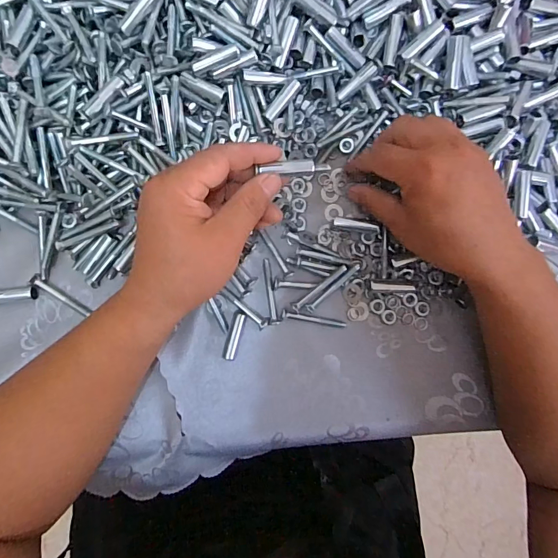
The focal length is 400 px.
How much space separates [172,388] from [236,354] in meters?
0.06

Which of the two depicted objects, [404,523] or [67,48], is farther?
[404,523]

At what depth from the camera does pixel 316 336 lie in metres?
0.34

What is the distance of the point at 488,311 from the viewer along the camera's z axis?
299mm

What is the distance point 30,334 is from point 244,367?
0.18 metres

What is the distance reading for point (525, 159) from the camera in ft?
1.11

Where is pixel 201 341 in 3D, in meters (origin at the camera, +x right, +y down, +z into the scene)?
(-0.064, 0.052, 0.339)

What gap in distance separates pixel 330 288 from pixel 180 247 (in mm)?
143

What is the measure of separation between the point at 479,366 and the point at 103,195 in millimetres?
351

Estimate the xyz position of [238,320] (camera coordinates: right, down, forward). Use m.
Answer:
(-0.033, 0.034, 0.334)

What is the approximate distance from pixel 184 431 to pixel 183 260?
0.522 ft

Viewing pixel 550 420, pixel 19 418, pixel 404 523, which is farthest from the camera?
pixel 404 523

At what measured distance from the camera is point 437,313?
35.4 centimetres

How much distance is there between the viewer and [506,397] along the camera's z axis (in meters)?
0.33

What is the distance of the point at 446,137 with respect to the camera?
0.937 feet

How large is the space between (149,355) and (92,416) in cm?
5.4

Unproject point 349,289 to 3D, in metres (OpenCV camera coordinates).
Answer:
(0.060, 0.009, 0.348)

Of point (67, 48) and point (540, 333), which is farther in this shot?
point (67, 48)

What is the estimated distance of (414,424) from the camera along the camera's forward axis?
351mm

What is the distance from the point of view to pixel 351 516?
501mm

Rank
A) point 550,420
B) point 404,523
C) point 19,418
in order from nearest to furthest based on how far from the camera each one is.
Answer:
point 19,418
point 550,420
point 404,523

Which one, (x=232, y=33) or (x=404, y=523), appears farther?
(x=404, y=523)

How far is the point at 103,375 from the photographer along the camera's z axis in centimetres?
26.6
